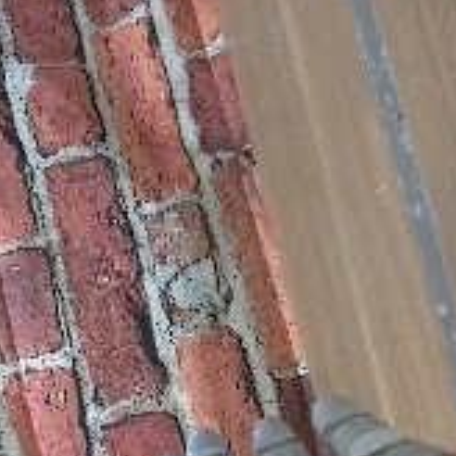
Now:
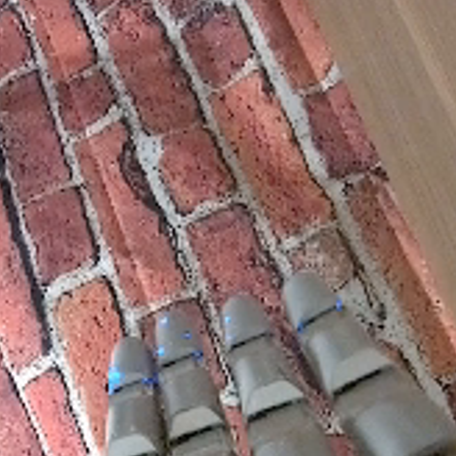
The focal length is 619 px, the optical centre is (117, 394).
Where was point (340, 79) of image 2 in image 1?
[224, 49]
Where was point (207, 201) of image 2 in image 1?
[71, 147]
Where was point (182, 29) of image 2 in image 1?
out of view
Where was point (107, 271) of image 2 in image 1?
out of view
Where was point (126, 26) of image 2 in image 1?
out of view
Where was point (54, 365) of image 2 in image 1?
out of view
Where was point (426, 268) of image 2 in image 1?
[277, 260]
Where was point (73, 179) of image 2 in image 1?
out of view
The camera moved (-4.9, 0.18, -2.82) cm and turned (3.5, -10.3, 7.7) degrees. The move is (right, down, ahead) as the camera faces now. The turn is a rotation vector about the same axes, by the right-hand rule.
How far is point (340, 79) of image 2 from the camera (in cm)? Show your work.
In image 1: (224, 49)
Lens distortion: small, but non-square pixels can throw off triangulation
Estimated depth ≈ 57.4 cm
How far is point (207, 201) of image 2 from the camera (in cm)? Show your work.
In image 1: (71, 147)
Lens distortion: small, but non-square pixels can throw off triangulation
Estimated depth ≈ 56.2 cm
